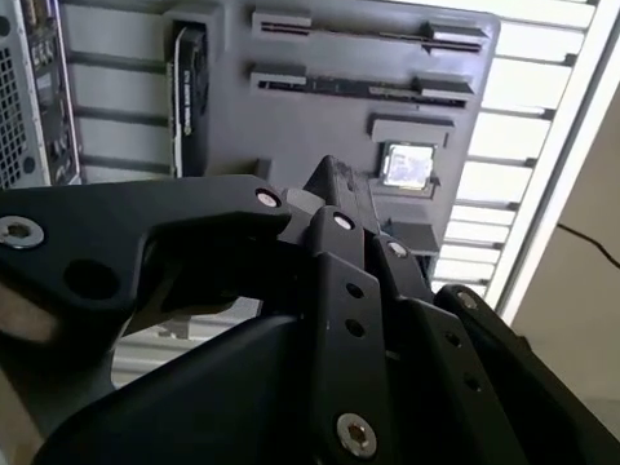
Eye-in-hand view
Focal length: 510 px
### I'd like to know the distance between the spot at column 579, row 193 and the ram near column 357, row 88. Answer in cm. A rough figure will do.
~120 cm

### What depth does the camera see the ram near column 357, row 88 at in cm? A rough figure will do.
~34 cm

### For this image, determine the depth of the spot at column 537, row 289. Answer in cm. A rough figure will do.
~152 cm

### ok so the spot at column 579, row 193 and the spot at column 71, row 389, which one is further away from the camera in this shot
The spot at column 579, row 193

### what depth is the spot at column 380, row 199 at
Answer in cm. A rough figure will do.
~38 cm

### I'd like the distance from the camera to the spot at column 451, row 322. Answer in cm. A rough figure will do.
~10 cm

